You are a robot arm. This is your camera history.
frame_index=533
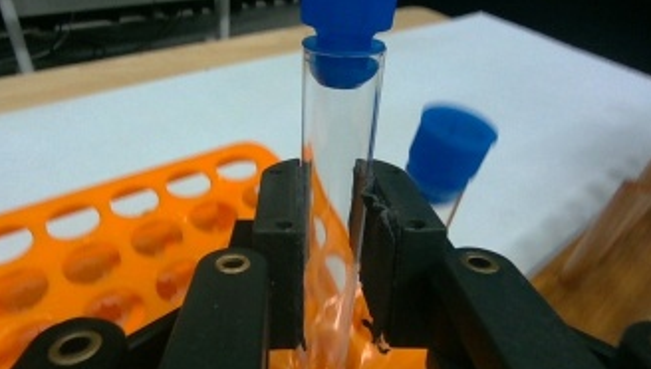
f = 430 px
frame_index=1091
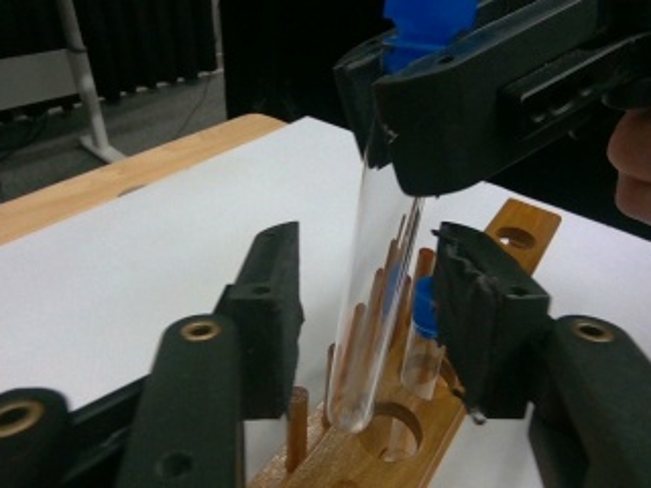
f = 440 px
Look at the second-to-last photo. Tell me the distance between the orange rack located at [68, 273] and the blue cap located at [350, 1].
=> about 0.126m
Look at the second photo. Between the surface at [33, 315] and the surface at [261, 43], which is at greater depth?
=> the surface at [261, 43]
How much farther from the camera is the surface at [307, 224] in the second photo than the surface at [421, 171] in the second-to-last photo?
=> 0.311m
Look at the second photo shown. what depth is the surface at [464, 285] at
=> about 0.084m
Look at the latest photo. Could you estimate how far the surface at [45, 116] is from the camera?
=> about 1.979m
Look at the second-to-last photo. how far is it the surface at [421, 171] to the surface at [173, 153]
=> about 0.211m
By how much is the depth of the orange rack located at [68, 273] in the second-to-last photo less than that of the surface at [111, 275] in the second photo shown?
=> 0.197m
